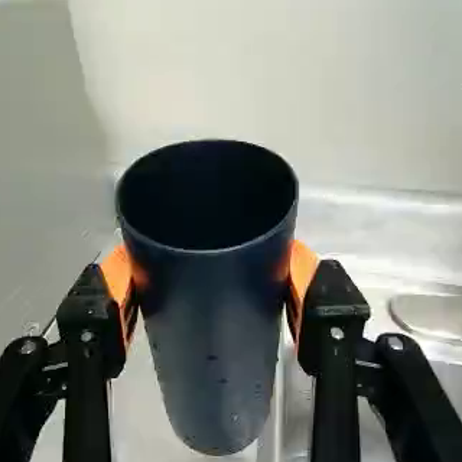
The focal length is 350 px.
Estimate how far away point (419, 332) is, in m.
0.357
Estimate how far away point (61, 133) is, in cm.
35.1
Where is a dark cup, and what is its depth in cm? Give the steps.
Location: (205, 207)
Edges: (207, 140), (207, 452)
Span in the image = 452 − 140 = 312 px
Physical span ≈ 13.9 cm
Depth = focal length × physical span / span in the image = 350 × 13.9 / 312 = 15.6 cm
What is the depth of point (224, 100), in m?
0.413
